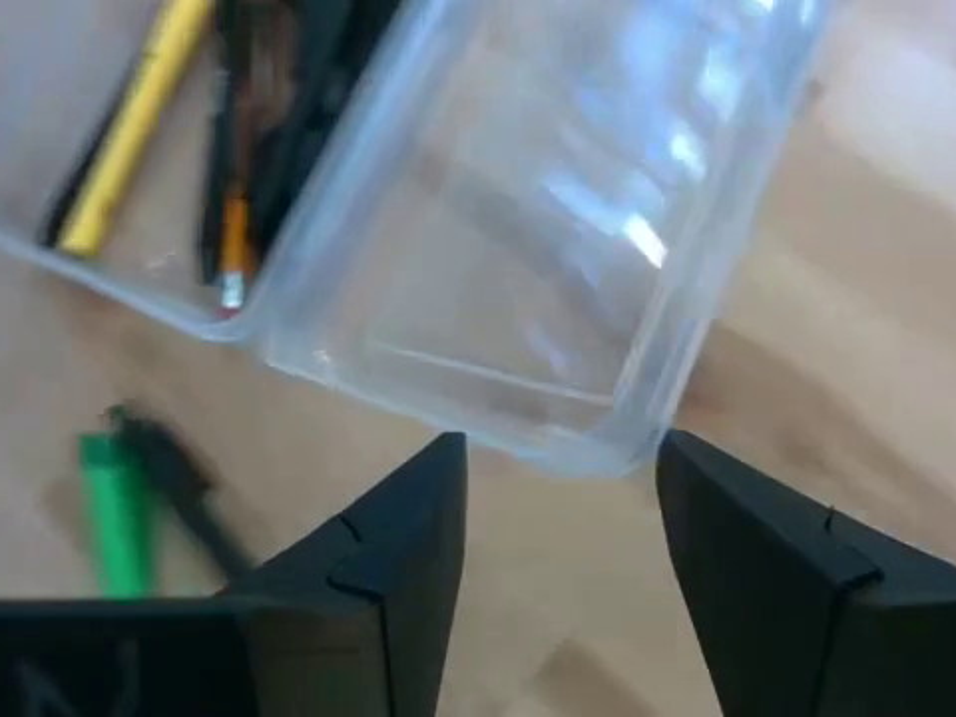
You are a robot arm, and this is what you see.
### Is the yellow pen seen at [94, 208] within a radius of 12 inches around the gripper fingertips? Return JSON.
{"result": true}

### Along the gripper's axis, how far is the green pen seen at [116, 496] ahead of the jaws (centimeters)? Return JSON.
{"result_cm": 7.7}

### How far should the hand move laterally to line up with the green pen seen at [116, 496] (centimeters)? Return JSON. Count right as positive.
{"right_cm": -13.5}

